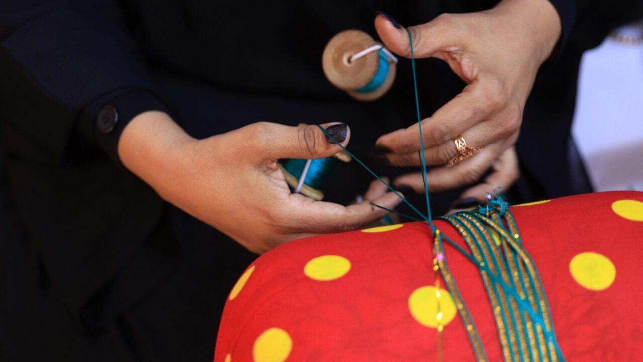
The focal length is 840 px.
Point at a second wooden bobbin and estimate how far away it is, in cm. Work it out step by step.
Pixel: (357, 67)
Opposite edges: (328, 41), (386, 91)
Apparent size = sqrt((386 - 328)^2 + (91 - 41)^2) = 77 px
True size: about 4.8 cm
Distance from the camera = focal length * true size / apparent size = 840 * 4.8 / 77 = 52.4 cm
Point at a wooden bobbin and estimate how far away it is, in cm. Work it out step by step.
Pixel: (307, 187)
Opposite edges: (291, 187), (349, 155)
Apparent size = sqrt((349 - 291)^2 + (187 - 155)^2) = 66 px
True size: about 4.0 cm
Distance from the camera = focal length * true size / apparent size = 840 * 4.0 / 66 = 50.9 cm
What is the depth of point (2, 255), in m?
0.585
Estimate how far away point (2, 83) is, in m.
0.586
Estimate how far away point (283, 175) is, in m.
0.497
